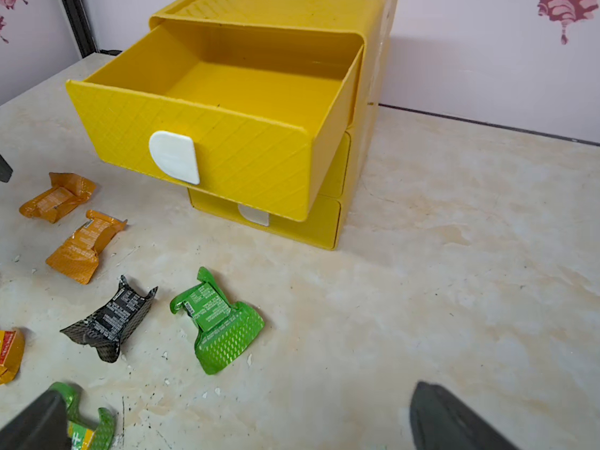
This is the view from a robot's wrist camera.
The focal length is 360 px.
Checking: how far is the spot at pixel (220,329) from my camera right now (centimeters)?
33.2 centimeters.
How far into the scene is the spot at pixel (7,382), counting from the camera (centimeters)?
29.6 centimeters.
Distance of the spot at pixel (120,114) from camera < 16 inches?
Yes.
